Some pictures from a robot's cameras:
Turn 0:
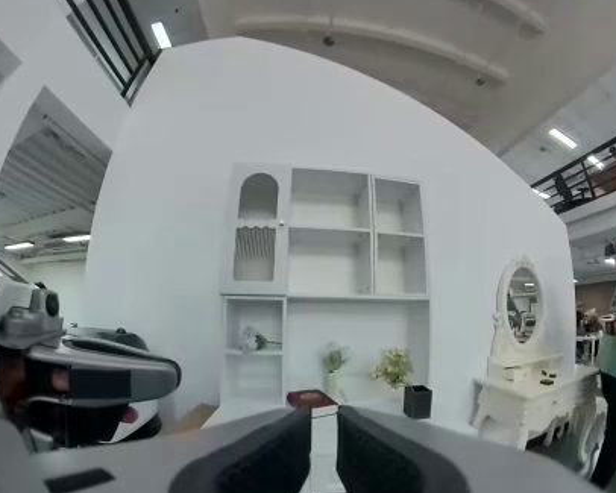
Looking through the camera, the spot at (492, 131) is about 4.08 m away.
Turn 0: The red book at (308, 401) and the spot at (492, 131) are 6.14 m apart.
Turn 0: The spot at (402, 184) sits 1.22 m from the camera.
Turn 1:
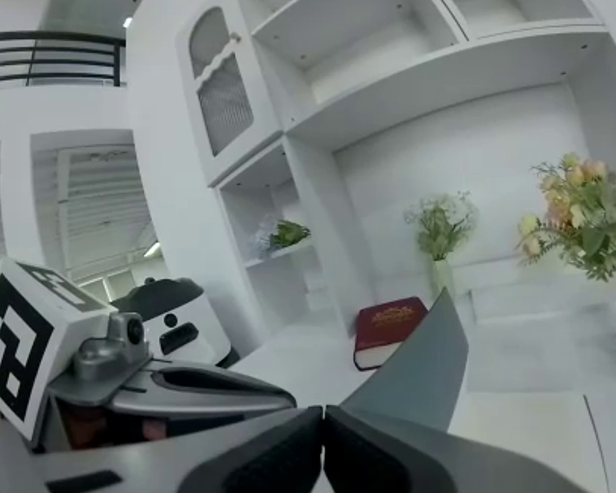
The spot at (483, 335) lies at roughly 0.33 m from the camera.
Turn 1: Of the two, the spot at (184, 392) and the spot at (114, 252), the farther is the spot at (114, 252).
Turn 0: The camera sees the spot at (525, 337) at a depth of 1.22 m.
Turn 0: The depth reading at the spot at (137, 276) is 1.24 m.
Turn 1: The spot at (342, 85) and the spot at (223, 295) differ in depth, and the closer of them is the spot at (342, 85).
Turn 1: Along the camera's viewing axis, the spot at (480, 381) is 0.23 m out.
